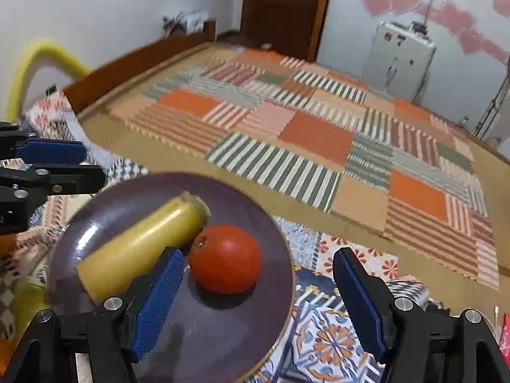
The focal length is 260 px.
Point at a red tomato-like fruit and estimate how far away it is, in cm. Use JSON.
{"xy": [226, 259], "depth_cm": 15.8}
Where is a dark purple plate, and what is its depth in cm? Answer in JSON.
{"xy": [196, 354], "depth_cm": 14.3}
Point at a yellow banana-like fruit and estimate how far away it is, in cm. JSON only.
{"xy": [137, 241], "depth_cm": 16.6}
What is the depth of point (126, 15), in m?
1.181
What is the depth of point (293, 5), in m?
2.000
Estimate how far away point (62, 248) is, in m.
0.168
